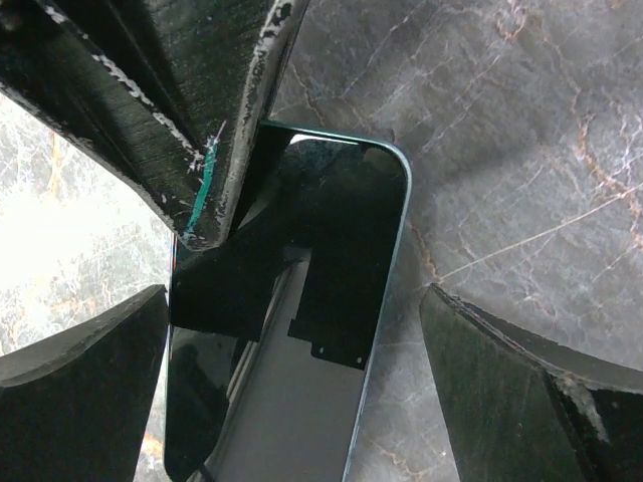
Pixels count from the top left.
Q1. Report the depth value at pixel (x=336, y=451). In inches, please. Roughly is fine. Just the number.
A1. 6

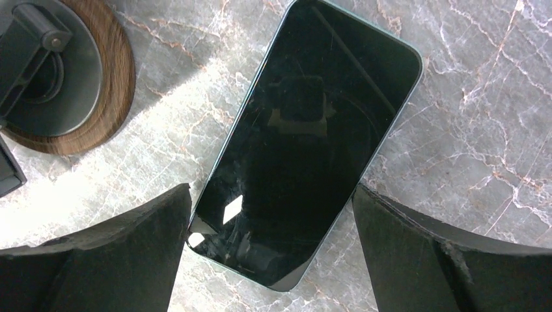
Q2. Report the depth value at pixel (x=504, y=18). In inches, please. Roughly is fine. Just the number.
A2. 5

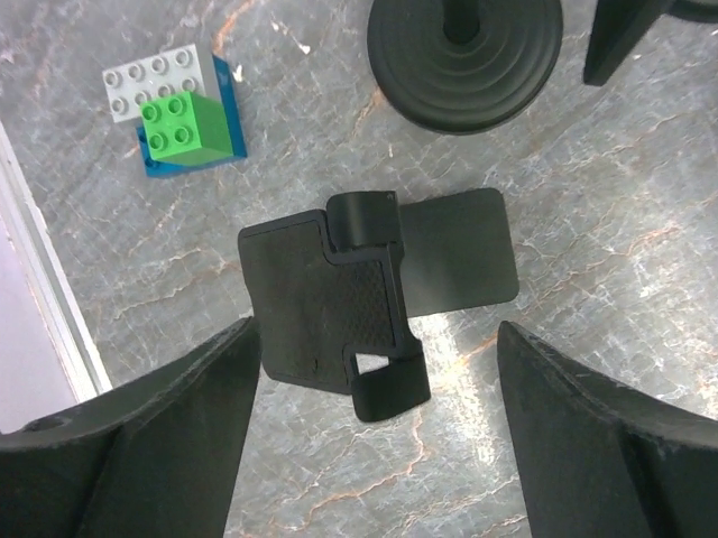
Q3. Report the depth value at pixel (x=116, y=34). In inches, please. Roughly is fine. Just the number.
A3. 13

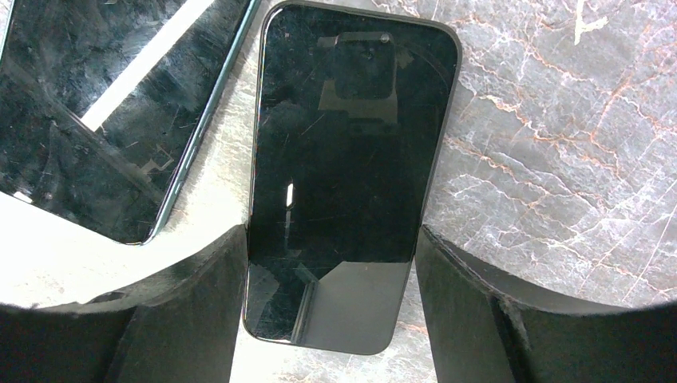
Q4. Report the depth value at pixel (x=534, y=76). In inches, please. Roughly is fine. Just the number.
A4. 5

